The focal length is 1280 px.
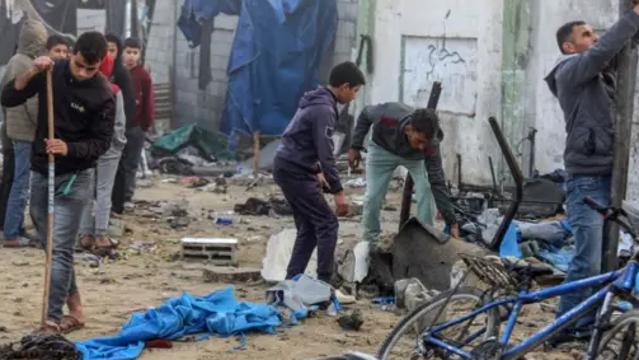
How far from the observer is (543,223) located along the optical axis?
12.2 meters

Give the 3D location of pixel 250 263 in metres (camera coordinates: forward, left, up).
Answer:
(11.52, 0.62, -0.75)

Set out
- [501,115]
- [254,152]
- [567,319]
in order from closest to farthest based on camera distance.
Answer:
[567,319] → [501,115] → [254,152]

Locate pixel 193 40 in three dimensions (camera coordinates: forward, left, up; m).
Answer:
(21.07, 2.07, 2.30)

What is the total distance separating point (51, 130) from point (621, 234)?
18.4ft

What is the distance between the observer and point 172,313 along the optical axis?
8272 millimetres

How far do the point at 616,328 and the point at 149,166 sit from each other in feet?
44.5

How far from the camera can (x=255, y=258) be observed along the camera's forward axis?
11.8m

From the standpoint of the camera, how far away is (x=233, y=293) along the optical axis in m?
9.00

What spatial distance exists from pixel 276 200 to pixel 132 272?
4401 mm

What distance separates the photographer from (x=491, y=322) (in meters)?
6.70

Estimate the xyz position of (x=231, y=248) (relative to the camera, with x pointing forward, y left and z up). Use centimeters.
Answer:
(1136, 78, -61)

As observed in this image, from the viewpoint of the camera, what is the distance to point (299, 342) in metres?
8.23

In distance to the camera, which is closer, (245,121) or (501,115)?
(501,115)

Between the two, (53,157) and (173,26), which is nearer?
(53,157)

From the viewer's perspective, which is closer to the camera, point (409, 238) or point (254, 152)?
point (409, 238)

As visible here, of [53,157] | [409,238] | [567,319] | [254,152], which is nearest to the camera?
[567,319]

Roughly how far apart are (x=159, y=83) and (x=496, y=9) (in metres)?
7.76

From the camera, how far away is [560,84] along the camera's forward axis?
7925 millimetres

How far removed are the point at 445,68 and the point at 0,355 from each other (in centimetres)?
1038

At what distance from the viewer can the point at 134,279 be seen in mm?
10552

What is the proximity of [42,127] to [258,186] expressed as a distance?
939 cm

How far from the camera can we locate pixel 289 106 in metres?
20.0
